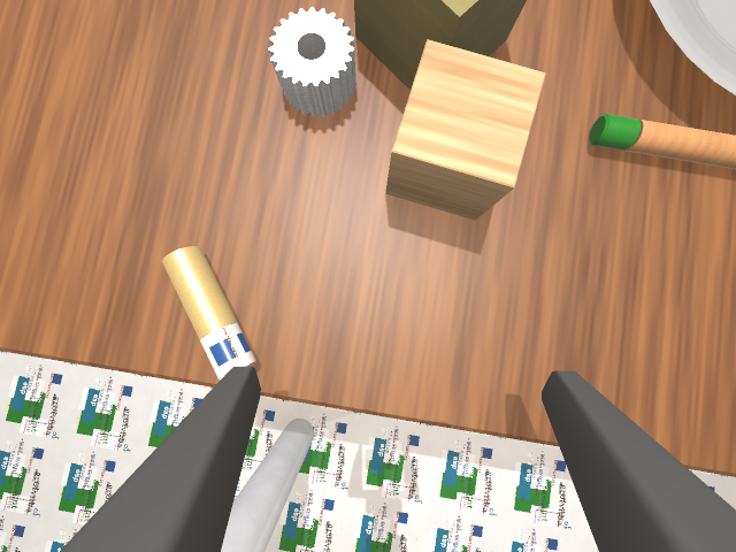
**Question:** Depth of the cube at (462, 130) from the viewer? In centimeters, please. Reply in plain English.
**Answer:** The z-distance from the camera to the cube at (462, 130) is 10.3 cm.

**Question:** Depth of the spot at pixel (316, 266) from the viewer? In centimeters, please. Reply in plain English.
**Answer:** The z-distance from the camera to the spot at pixel (316, 266) is 13.8 cm.

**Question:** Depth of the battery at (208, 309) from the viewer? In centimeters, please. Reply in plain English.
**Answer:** The z-distance from the camera to the battery at (208, 309) is 12.3 cm.

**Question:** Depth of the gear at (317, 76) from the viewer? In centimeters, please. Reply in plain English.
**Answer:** The z-distance from the camera to the gear at (317, 76) is 12.5 cm.

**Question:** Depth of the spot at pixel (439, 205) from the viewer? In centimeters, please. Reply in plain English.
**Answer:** The z-distance from the camera to the spot at pixel (439, 205) is 13.5 cm.

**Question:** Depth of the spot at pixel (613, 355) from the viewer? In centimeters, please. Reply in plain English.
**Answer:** The z-distance from the camera to the spot at pixel (613, 355) is 13.5 cm.

